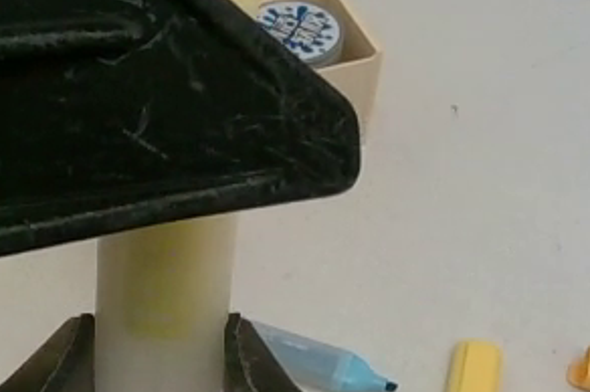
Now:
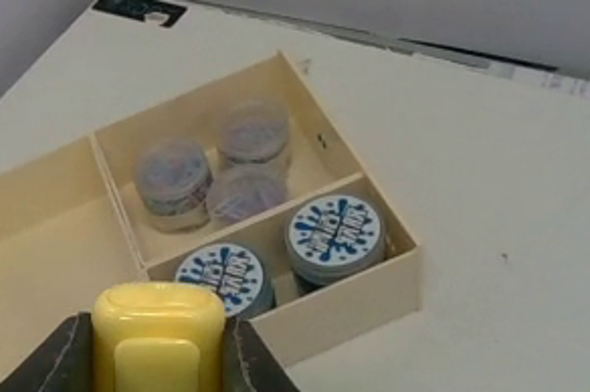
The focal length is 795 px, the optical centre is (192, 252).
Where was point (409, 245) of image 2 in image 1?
[368, 52]
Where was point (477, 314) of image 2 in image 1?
[422, 154]
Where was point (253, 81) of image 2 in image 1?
out of view
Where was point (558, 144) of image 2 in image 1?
[517, 21]
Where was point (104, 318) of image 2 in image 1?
moved
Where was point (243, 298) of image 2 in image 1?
hidden
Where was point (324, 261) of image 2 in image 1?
hidden
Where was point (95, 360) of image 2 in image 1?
on the gripper
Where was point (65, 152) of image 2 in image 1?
out of view
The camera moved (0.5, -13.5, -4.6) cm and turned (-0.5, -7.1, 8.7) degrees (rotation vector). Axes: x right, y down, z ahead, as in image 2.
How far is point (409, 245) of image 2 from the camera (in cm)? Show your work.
In image 1: (368, 52)
Lens distortion: small
Without the rotation = (368, 52) rotated by (0.5, 7.1, -8.7) degrees = (440, 5)
Parallax in y = 5 - 245 = -240 px
Pixels from centre = 5 - 252 = -247 px
Depth = (focal length * move down - pixels from centre * move ahead) / parallax = (795 * (-13.5) - (-247) * (-4.6)) / (-240) = (-10732.5 - 1136.2) / (-240) = -11868.7 / (-240) = 49.5 cm
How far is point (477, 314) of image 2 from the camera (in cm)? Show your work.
In image 1: (422, 154)
Lens distortion: small
Without the rotation = (422, 154) rotated by (0.5, 7.1, -8.7) degrees = (514, 100)
Parallax in y = 100 - 314 = -214 px
Pixels from centre = 100 - 252 = -152 px
Depth = (focal length * move down - pixels from centre * move ahead) / parallax = (795 * (-13.5) - (-152) * (-4.6)) / (-214) = (-10732.5 - 699.2) / (-214) = -11431.7 / (-214) = 53.4 cm
